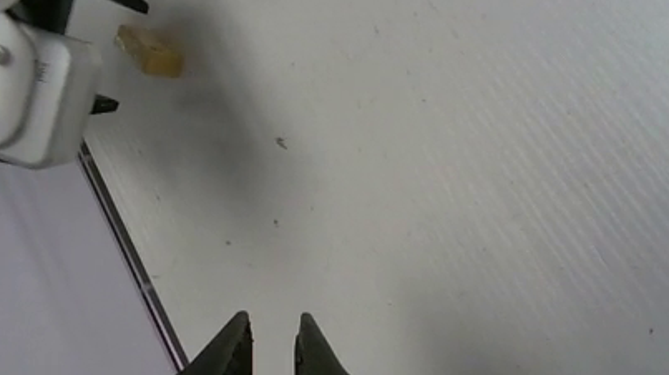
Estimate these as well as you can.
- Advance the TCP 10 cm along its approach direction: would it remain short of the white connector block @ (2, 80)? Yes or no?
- No
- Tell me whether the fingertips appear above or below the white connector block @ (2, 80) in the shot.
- The fingertips appear below the white connector block @ (2, 80) in the shot.
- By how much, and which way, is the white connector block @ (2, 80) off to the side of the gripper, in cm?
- 8.1 cm left, more or less.
